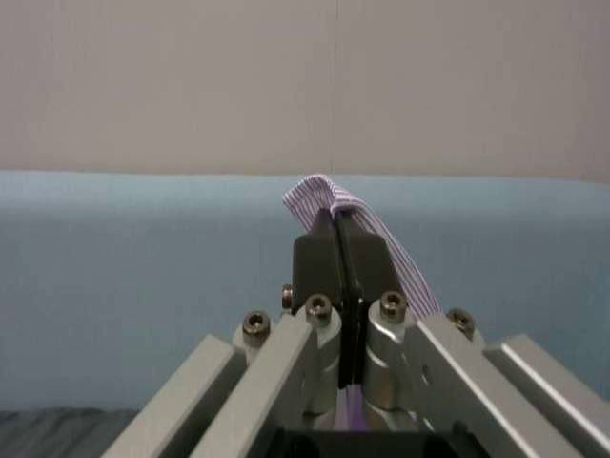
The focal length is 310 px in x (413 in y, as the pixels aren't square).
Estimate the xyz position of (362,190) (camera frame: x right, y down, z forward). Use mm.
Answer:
(111, -57, 561)

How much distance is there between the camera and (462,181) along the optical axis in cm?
58.5

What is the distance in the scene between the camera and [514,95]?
0.585m

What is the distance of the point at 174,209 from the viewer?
55.9cm

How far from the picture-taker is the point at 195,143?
59.6 cm

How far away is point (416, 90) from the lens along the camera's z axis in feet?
1.895

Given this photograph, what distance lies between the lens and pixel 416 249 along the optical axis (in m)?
0.571

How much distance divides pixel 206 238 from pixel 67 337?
0.331 metres

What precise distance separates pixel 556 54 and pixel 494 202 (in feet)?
0.748

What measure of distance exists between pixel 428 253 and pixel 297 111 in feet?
1.038

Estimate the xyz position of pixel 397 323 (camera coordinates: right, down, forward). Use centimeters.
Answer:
(2.9, 2.1, 9.4)

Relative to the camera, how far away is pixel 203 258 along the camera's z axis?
573mm

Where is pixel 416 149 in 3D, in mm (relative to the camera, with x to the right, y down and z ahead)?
(228, -124, 614)

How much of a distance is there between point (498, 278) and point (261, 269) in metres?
0.461

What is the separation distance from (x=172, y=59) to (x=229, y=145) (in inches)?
5.74

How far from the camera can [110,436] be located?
1.866 feet

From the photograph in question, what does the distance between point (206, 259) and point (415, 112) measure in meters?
0.448

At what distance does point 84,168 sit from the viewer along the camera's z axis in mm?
605
